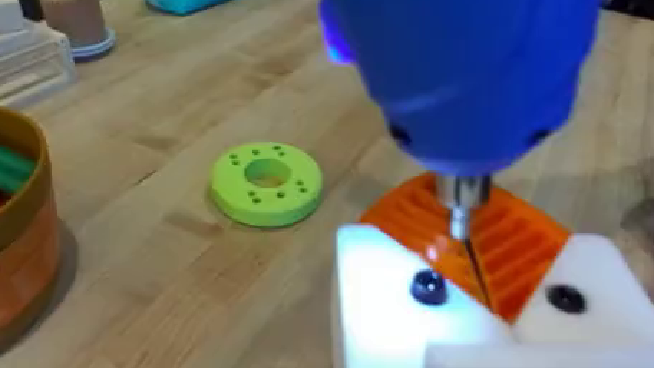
Need to know the nearer one: the point at (524,182) or the holder at (235,189). The holder at (235,189) is closest.
Compare the depth of the point at (178,310) and the point at (637,249); which is closer to the camera? The point at (178,310) is nearer the lens.
I want to know how far the point at (25,69) is from the camera. I need it in m. Roughly 0.489 m from the viewpoint.
What distance is the point at (336,169) from the camera at, in m? Maybe 0.458 m.
The point at (25,69) from the holder at (235,189), distance, in m? I'd say 0.265 m.
Checking: how far is the point at (336,169) from the point at (56,35), in m? It comes to 0.303 m.
Say the depth of the point at (157,255). I need it in m. 0.363 m from the camera.
